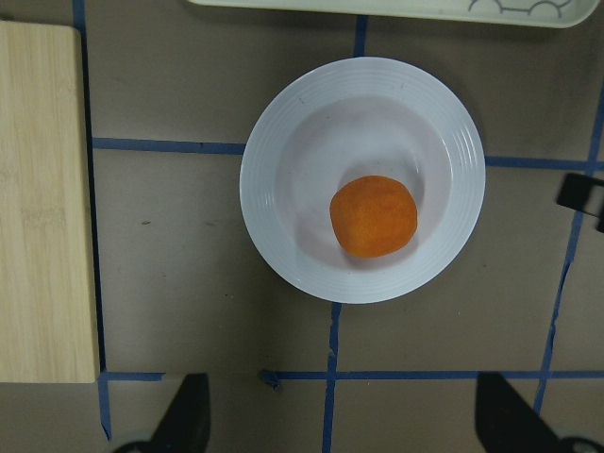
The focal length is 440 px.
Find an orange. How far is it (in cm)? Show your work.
Location: (372, 209)
Edges: (334, 229), (414, 202)
Size in pixels = sqrt((414 - 334)^2 + (229 - 202)^2) = 84 px
Real size ≈ 7.2 cm
Depth = focal length * real size / size in pixels = 440 * 7.2 / 84 = 37.7 cm
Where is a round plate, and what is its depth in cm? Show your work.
Location: (355, 118)
Edges: (240, 180), (484, 180)
Size in pixels = 484 - 240 = 244 px
Real size ≈ 22.3 cm
Depth = focal length * real size / size in pixels = 440 * 22.3 / 244 = 40.2 cm
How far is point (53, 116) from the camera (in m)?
0.379
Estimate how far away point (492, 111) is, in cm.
42.0
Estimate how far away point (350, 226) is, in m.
0.370
